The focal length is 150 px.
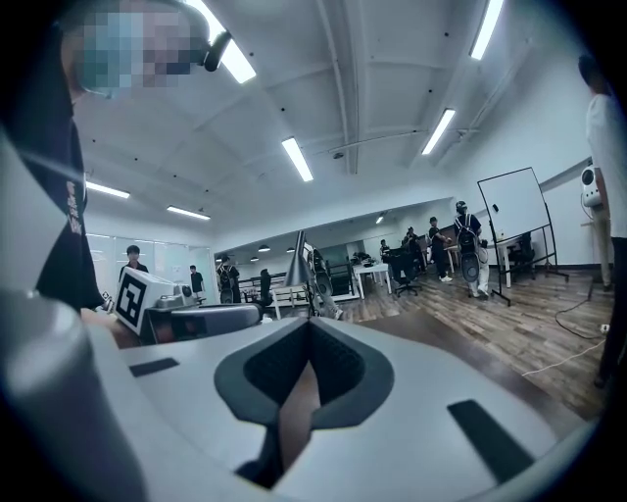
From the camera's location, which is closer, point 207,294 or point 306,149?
point 306,149

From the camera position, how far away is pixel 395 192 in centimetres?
382.1

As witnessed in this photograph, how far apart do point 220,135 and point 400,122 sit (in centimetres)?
362.7

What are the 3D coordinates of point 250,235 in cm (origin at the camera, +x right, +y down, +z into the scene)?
(-213.5, -43.0, 478.8)

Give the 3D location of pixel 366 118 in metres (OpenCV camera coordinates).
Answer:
(0.991, -2.409, 2.120)

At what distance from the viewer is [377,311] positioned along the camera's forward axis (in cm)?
246.6

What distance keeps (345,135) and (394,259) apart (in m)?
2.794

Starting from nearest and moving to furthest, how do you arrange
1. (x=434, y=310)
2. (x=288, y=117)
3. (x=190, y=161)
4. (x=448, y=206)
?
1. (x=434, y=310)
2. (x=288, y=117)
3. (x=190, y=161)
4. (x=448, y=206)

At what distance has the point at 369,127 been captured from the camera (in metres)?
2.434

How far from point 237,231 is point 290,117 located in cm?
400.0

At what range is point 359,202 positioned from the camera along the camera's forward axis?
4.057m

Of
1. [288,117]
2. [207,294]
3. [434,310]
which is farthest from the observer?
[207,294]

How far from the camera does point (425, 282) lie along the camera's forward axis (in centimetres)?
330.7

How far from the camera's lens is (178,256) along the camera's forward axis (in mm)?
3605

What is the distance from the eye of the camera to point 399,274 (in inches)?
115.20

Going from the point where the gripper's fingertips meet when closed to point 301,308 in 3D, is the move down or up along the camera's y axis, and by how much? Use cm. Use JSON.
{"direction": "down", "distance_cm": 148.6}

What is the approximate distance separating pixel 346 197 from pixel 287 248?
263.4 centimetres

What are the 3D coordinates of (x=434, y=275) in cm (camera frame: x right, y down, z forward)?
(372.0, 81.5, 376.1)

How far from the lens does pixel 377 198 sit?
394.2cm

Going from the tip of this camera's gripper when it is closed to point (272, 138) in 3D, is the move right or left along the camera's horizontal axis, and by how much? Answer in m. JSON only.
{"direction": "left", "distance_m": 0.824}

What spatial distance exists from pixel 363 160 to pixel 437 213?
320.5cm

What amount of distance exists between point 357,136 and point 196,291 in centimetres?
616.0

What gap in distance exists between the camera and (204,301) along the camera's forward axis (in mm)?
4165

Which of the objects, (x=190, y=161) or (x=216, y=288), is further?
(x=216, y=288)

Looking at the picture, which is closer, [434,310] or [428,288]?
[434,310]

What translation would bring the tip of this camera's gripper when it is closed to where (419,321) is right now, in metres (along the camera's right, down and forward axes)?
(0.487, 0.274, 0.436)

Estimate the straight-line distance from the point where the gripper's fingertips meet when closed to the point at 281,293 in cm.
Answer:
423.9
